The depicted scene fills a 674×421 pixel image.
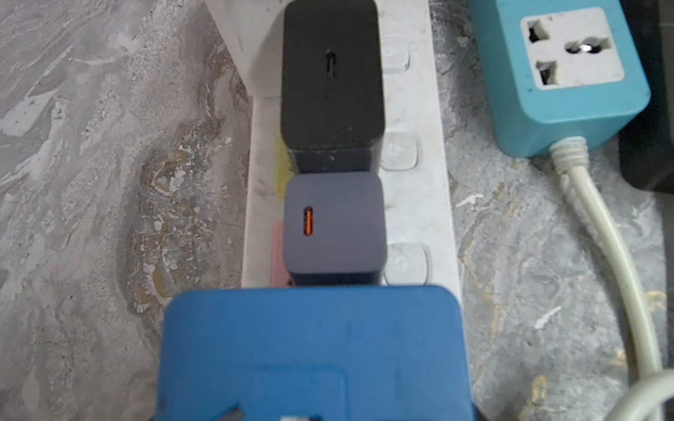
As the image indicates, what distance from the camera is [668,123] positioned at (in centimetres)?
15.9

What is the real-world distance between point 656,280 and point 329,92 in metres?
0.157

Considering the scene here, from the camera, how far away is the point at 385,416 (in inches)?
3.04

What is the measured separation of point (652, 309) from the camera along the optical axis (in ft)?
0.561

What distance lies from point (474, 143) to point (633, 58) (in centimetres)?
6.7

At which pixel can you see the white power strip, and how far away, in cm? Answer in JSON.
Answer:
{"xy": [422, 195], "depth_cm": 14.1}

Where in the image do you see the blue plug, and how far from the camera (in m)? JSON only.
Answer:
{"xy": [310, 412], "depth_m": 0.077}

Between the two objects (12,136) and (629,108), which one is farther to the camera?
(12,136)

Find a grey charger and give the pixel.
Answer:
(333, 225)

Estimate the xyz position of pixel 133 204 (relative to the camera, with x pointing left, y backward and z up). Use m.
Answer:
(0.105, -0.200, 0.003)

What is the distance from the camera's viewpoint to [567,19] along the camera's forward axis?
0.171 m

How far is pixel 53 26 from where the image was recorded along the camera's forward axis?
0.232 meters

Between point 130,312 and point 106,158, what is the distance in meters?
0.079

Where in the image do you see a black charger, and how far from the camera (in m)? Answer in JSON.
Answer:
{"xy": [329, 77], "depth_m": 0.115}

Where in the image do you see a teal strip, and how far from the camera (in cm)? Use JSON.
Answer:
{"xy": [552, 9], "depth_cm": 17.2}

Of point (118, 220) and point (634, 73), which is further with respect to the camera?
point (118, 220)

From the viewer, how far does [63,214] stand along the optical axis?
0.661 ft

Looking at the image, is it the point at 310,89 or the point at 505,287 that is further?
the point at 505,287

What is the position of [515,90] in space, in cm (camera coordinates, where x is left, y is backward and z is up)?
(-7.3, -16.8, 4.7)

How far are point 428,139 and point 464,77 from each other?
0.245 ft

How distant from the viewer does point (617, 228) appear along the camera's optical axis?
179 mm

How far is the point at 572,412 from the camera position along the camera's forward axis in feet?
0.539
